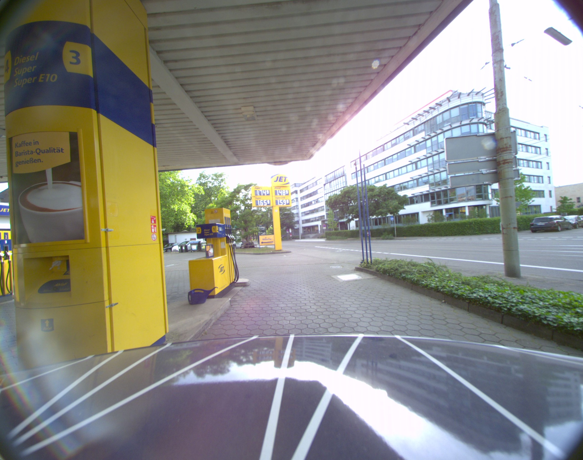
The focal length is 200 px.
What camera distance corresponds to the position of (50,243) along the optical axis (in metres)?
1.76

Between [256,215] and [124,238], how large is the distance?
1257 inches

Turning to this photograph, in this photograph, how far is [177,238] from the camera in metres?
35.9

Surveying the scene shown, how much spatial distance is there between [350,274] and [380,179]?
4267 centimetres

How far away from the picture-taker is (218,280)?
16.3 feet

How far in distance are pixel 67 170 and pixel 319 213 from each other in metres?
69.9

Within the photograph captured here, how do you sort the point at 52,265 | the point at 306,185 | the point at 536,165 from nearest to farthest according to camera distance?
the point at 52,265
the point at 536,165
the point at 306,185

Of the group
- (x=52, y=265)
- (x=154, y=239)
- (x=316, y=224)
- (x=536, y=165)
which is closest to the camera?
(x=52, y=265)

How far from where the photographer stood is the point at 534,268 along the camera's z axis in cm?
766

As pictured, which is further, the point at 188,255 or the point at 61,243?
the point at 188,255

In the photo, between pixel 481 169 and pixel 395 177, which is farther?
pixel 395 177

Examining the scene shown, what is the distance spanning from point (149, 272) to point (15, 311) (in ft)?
3.34

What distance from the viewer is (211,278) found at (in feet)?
15.1

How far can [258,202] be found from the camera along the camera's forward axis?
20.2 meters

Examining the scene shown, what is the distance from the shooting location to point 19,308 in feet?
6.05

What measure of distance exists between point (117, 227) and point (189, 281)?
8.75ft

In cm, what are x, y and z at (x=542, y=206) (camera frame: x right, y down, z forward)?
(5307, -543, 4351)

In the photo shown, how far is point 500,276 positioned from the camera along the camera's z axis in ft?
22.8

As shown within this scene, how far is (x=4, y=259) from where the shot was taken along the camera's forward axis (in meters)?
1.73

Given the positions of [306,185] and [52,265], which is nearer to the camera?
[52,265]

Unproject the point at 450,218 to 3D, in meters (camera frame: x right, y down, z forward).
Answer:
(23.86, -2.13, 30.88)

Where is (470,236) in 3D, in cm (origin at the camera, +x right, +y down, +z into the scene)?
(2034, 50, 2342)

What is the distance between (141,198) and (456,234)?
31542mm
